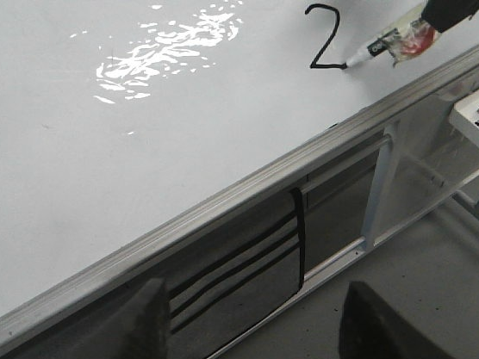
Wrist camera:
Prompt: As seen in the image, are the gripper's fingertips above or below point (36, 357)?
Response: above

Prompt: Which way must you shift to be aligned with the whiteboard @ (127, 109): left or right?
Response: left

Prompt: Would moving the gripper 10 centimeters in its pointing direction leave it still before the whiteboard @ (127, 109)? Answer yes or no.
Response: yes

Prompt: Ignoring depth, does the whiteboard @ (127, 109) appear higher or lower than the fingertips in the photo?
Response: higher

